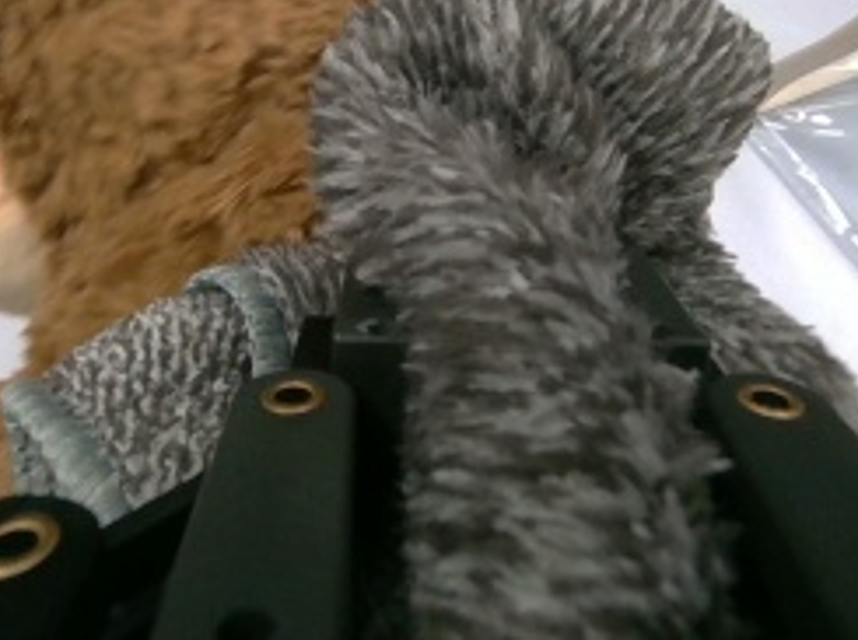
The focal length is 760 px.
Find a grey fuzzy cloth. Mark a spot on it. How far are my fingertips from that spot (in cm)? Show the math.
Where the fingertips would meet: pixel (469, 265), depth: about 11.2 cm
Grey fuzzy cloth: pixel (541, 85), depth: about 8.8 cm
Forward = object depth - fingertip depth = 8.8 - 11.2 = -2.4 cm
Right of the fingertips: about 0.6 cm
Down from the fingertips: about -2.2 cm
Total distance = sqrt(forward^2 + right^2 + down^2) = sqrt((-2.4)^2 + 0.6^2 + (-2.2)^2) = 3.3 cm
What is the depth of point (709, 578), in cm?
5.8
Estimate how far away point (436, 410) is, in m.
0.068
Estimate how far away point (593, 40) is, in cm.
9.1
